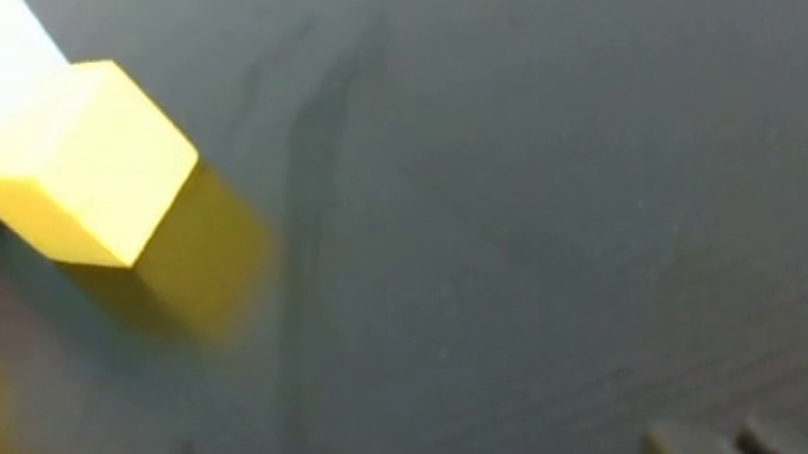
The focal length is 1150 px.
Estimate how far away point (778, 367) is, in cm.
14.6
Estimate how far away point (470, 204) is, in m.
0.20
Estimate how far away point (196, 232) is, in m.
0.23
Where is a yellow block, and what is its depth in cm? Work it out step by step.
Pixel: (84, 170)
Edges: (22, 107), (151, 236)
Apparent size = sqrt((151 - 22)^2 + (236 - 107)^2) = 182 px
Physical size: about 4.0 cm
Depth = focal length * physical size / apparent size = 1150 * 4.0 / 182 = 25.3 cm
